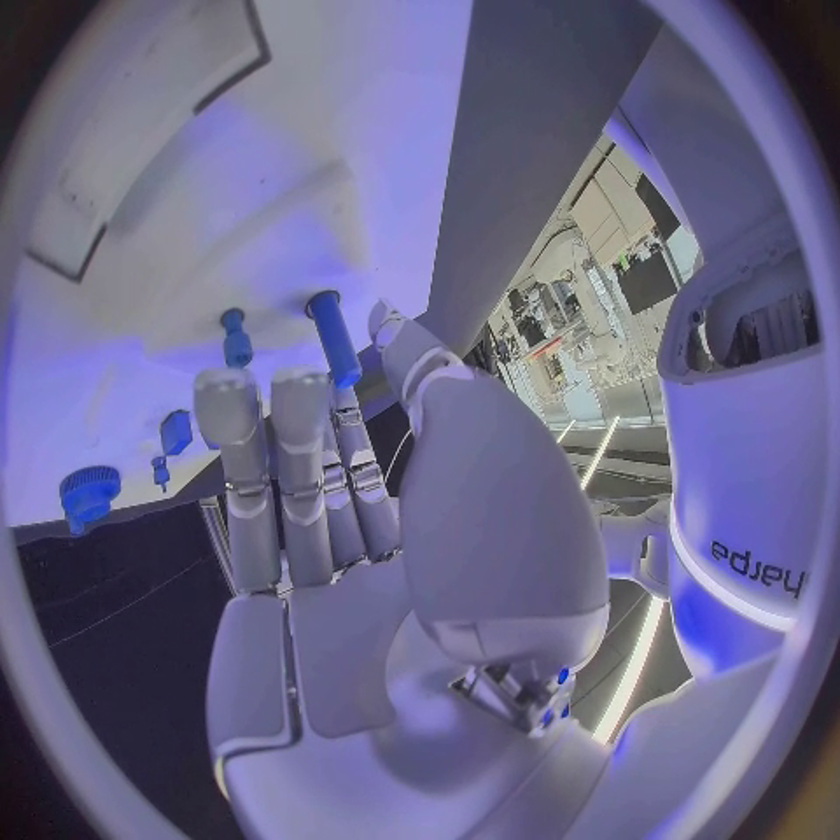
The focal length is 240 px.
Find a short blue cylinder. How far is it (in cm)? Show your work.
Location: (324, 310)
Endpoints: (319, 293), (349, 386)
Span in pixels = √((349 − 319)² + (386 − 293)²) = 98 px
Actual span ≈ 4.8 cm
Distance from the camera = focal length × actual span ÷ span in pixels = 240 × 4.8 ÷ 98 = 11.8 cm
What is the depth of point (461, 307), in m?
0.298
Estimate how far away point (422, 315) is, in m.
0.251
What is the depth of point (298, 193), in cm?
6.8
